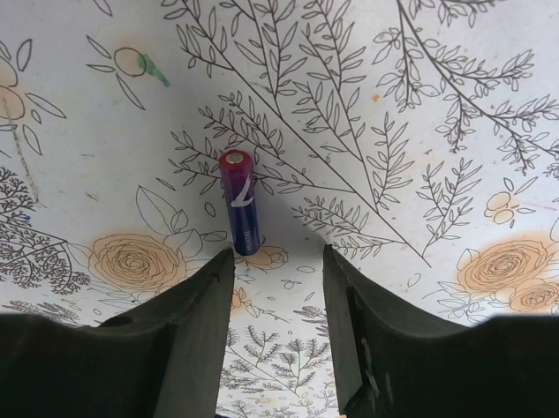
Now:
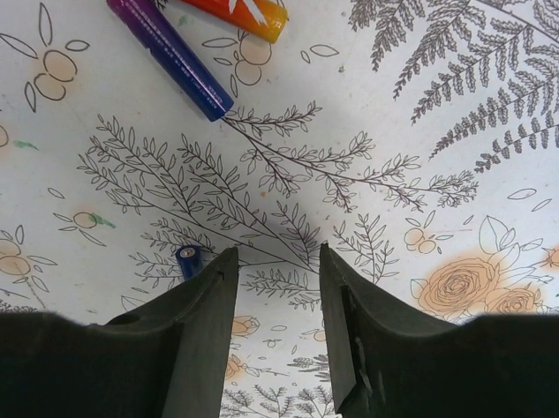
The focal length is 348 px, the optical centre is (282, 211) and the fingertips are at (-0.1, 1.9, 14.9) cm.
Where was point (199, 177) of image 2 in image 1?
[311, 47]
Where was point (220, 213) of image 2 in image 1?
[312, 108]
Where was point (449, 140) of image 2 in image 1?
out of view
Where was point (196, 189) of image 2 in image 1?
[300, 63]
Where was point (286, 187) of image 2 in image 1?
[406, 97]
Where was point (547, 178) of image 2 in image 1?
out of view
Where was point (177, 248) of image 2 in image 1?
[236, 140]
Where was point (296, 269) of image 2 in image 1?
[361, 205]
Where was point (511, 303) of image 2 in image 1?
[536, 296]
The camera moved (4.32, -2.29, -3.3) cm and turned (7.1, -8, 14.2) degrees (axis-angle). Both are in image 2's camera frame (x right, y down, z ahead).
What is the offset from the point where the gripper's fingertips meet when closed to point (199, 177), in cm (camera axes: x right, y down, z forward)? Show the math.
In image 1: (311, 47)
Lens distortion: small
Corrected for the turn = (311, 47) rotated by (-7.1, 8, -14.2) degrees = (323, 87)
Shift in x = 323 - 199 = 124 px
Pixels from centre = 323 - 282 = 41 px
Depth = (focal length * move right - pixels from centre * move ahead) / shift = (348 * 4.32 - 41 * (-3.3)) / 124 = (1503.36 - (-135.3)) / 124 = 1638.66 / 124 = 13.2 cm
Right of the camera = (x - centre x) * depth / focal length = (199 - 282) * 13.2 / 348 = -3.1 cm
Down from the camera = (y - centre y) * depth / focal length = (177 - 211) * 13.2 / 348 = -1.3 cm
From the fingertips = (right, down, depth) - fingertips = (-3.1, -1.3, 13.2) - (-0.1, 1.9, 14.9) = (-3.0, -3.2, -1.7) cm
Between the fingers? no
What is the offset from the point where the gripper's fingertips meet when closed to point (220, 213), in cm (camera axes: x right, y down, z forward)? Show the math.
In image 1: (312, 108)
Lens distortion: small
Corrected for the turn = (312, 108) rotated by (-7.1, 8, -14.2) degrees = (339, 142)
Shift in x = 339 - 220 = 119 px
Pixels from centre = 339 - 282 = 57 px
Depth = (focal length * move right - pixels from centre * move ahead) / shift = (348 * 4.32 - 57 * (-3.3)) / 119 = (1503.36 - (-188.1)) / 119 = 1691.46 / 119 = 14.2 cm
Right of the camera = (x - centre x) * depth / focal length = (220 - 282) * 14.2 / 348 = -2.5 cm
Down from the camera = (y - centre y) * depth / focal length = (213 - 211) * 14.2 / 348 = 0.1 cm
From the fingertips = (right, down, depth) - fingertips = (-2.5, 0.1, 14.2) - (-0.1, 1.9, 14.9) = (-2.4, -1.8, -0.7) cm
Between the fingers? maybe
